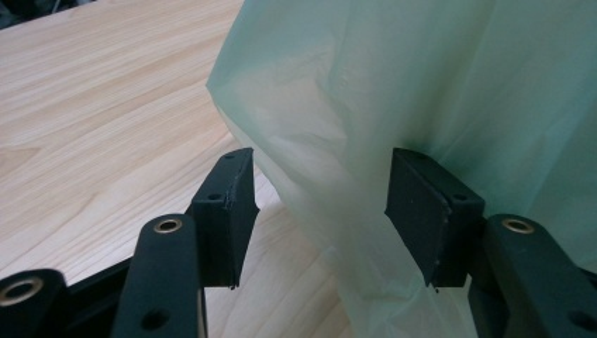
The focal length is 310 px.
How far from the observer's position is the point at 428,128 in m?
0.098

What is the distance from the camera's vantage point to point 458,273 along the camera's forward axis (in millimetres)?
80

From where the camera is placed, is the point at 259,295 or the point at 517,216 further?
the point at 259,295

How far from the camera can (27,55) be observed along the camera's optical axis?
0.884ft

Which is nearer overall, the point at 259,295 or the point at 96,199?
the point at 259,295

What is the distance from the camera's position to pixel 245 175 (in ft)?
0.318

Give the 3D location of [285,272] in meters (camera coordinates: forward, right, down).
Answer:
(0.160, -0.007, 0.054)

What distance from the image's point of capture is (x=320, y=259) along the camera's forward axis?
16.4 cm

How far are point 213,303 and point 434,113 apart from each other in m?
0.132

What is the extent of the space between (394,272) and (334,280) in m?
0.032

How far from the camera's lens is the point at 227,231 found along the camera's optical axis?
0.079m

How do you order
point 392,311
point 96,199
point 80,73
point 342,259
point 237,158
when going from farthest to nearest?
point 80,73 → point 96,199 → point 342,259 → point 392,311 → point 237,158

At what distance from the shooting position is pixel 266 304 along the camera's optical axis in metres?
0.151

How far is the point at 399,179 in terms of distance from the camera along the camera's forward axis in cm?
10.0

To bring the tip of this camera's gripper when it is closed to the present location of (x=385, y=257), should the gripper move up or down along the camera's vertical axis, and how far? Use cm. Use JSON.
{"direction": "down", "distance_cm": 3.9}

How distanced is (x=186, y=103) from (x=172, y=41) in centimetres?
8.8

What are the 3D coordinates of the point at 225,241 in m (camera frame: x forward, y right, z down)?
(0.080, -0.019, 0.019)

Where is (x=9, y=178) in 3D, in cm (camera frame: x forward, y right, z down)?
(19.4, -18.5, 0.6)

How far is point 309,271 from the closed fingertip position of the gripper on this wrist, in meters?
0.071

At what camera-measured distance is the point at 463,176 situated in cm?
9.5

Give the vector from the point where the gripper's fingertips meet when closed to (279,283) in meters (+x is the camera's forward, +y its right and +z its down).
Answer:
(0.045, -0.020, 0.057)

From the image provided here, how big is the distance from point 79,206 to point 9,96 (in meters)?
0.137

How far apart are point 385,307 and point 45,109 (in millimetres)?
272

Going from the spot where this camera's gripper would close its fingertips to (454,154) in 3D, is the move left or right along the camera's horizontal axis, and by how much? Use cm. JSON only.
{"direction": "right", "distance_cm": 3.9}

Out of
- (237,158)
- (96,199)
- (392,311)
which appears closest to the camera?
(237,158)

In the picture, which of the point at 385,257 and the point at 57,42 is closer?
the point at 385,257

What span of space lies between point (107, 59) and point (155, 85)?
63mm
